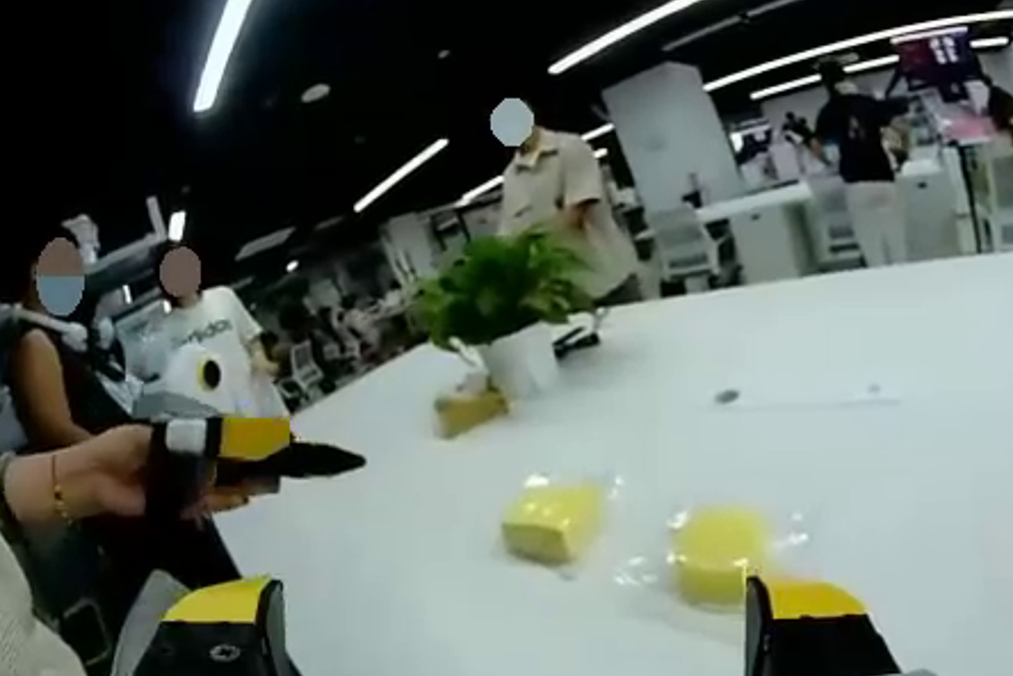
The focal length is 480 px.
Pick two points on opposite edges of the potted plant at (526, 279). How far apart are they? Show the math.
Real span ≈ 27.2 cm
Opposite edges: (477, 349), (556, 239)
Span in pixels = sqrt((556 - 477)^2 + (349 - 239)^2) = 135 px
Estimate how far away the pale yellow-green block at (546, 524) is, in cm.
48.5
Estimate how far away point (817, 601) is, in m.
0.076
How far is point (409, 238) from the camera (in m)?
6.072
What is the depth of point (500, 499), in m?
0.614
